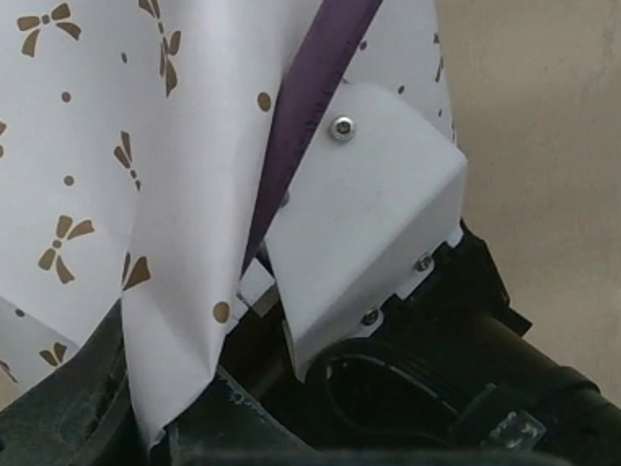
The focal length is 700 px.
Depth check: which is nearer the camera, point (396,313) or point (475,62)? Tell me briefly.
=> point (396,313)
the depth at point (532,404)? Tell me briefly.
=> The depth is 0.182 m.
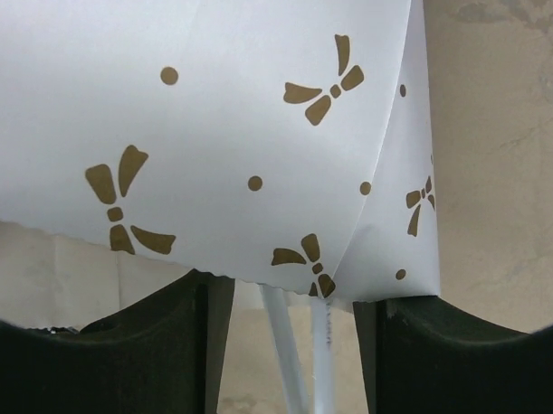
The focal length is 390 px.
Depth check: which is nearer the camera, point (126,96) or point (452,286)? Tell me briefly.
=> point (126,96)
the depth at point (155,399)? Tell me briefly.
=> The depth is 0.067 m.
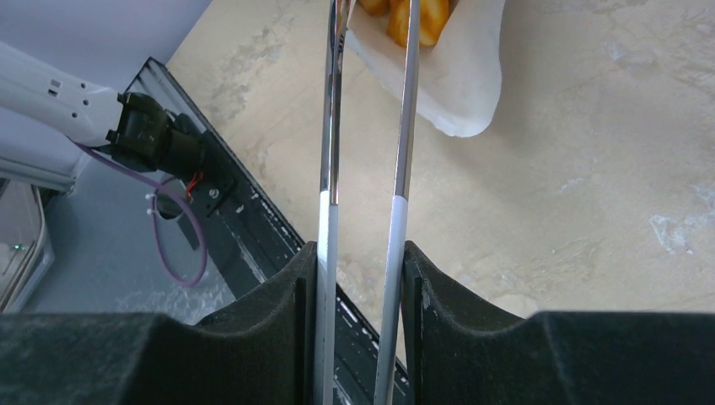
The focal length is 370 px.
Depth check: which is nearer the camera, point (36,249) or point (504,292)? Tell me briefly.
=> point (504,292)
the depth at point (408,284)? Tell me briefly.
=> The depth is 0.106 m.
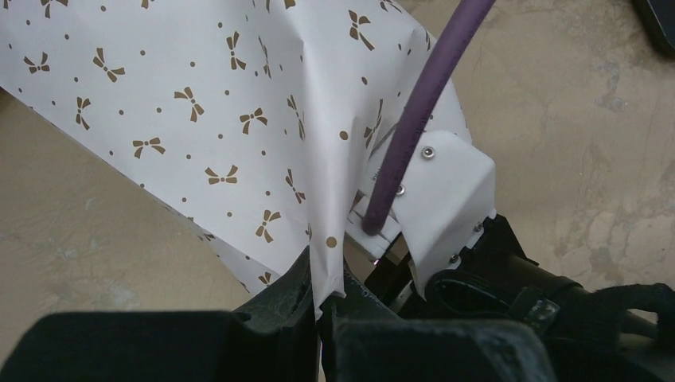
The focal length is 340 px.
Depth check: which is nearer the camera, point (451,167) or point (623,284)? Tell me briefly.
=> point (451,167)
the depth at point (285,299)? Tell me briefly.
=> The depth is 0.085 m.
